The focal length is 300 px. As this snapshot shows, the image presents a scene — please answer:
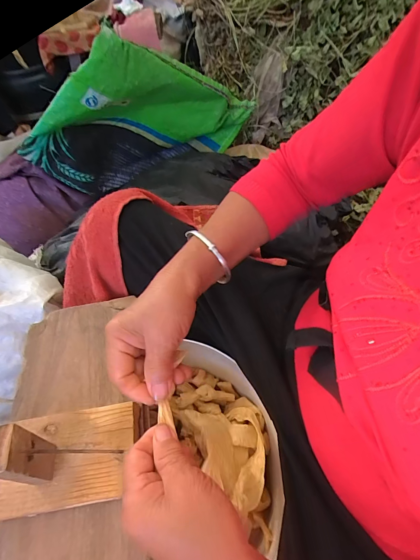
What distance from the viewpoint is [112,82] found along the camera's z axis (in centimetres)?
54.6

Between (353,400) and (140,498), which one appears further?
(353,400)

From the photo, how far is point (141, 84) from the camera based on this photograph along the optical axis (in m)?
0.584

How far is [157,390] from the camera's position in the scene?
0.269m

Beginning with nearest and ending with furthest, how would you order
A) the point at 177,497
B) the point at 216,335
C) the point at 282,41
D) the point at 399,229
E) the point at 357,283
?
1. the point at 177,497
2. the point at 399,229
3. the point at 357,283
4. the point at 216,335
5. the point at 282,41

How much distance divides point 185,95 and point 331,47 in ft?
1.163

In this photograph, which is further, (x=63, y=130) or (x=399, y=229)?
(x=63, y=130)

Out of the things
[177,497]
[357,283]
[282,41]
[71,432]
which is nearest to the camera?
[177,497]

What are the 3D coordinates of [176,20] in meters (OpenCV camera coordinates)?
(-0.123, -0.935, 1.083)

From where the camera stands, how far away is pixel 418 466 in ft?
0.607

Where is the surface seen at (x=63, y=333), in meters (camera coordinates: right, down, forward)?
(-0.208, 0.076, 0.424)

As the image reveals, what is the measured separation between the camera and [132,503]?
0.206m

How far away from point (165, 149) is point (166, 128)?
0.085 metres

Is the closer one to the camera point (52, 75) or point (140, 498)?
point (140, 498)

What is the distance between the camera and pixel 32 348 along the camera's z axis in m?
0.411

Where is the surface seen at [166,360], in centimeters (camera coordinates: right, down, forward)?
(-3.8, 7.1, 26.6)

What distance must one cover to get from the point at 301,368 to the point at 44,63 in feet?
3.796

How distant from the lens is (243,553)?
0.602 feet

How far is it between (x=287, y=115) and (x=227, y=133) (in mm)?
171

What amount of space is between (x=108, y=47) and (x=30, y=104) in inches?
27.90

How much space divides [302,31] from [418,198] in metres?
0.734

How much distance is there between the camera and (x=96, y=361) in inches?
15.44

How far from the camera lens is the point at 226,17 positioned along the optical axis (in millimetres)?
808
